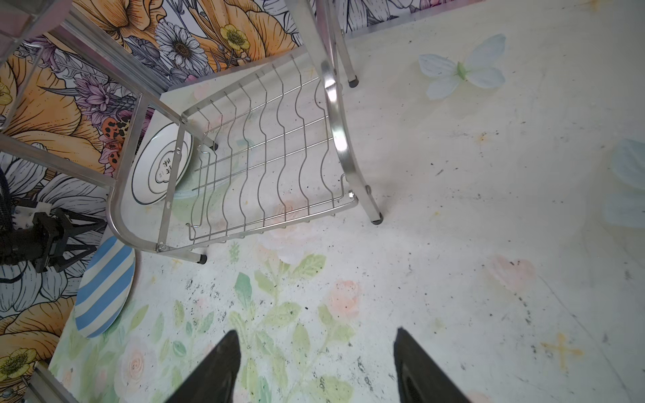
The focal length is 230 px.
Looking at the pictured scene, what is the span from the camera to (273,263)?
340mm

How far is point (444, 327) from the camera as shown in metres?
0.233

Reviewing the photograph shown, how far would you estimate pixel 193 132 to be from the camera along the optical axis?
454 millimetres

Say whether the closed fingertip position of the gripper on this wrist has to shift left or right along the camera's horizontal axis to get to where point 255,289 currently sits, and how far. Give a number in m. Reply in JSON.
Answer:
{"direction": "left", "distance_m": 0.090}

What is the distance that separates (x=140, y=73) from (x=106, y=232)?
0.436 m

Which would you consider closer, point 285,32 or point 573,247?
point 573,247

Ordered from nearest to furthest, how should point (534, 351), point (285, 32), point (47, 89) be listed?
1. point (534, 351)
2. point (285, 32)
3. point (47, 89)

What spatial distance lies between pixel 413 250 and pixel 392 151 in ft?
0.427

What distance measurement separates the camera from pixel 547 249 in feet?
0.717

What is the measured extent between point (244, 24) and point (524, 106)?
52.2cm

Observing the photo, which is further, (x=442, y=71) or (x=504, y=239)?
(x=442, y=71)

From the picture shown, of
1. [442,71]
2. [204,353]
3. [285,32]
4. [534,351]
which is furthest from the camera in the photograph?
[285,32]

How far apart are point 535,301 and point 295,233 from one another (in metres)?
0.274

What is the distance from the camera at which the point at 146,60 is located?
636 mm

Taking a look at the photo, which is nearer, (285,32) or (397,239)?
(397,239)

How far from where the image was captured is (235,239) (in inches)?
15.13

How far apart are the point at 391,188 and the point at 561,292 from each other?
184mm

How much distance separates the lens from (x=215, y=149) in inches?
19.07

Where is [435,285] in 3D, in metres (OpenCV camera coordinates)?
(0.131, 0.075, 0.247)

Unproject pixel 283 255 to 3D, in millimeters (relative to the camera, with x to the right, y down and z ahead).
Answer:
(-49, 59, 338)

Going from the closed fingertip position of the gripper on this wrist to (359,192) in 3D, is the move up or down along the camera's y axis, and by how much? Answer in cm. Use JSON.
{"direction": "up", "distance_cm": 6.9}

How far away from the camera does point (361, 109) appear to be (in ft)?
1.173

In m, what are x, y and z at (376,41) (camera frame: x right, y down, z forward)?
(0.104, -0.276, 0.387)

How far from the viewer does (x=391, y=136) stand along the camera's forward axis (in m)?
0.322

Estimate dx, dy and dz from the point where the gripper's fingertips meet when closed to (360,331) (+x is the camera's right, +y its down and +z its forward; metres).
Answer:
(0.053, 0.079, 0.170)

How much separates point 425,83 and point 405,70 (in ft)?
0.135

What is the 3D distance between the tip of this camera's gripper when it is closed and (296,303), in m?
0.224
